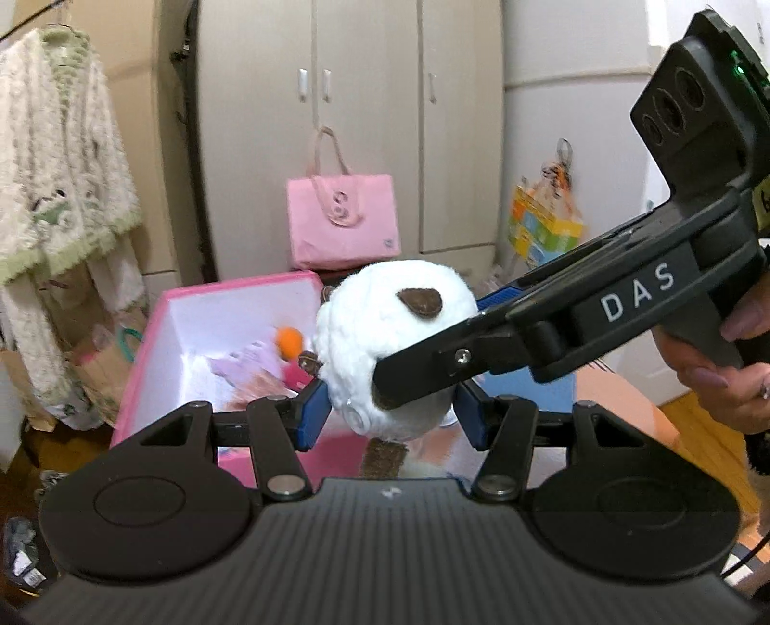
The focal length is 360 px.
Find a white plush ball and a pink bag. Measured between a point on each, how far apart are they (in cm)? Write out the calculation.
White plush ball: pixel (365, 324), depth ≈ 13.5 cm
Pink bag: pixel (343, 222), depth ≈ 100.5 cm
Offset across the image ≈ 25.4 cm
Depth offset = 100.5 − 13.5 = 87.0 cm
Total distance = √(offset across the image² + depth offset²) = √(25.4² + 87.0²) = 90.6 cm
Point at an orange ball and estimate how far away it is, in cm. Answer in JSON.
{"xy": [287, 337], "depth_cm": 45.3}
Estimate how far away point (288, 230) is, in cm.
107.4
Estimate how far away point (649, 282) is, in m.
0.07
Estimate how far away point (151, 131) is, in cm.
86.3
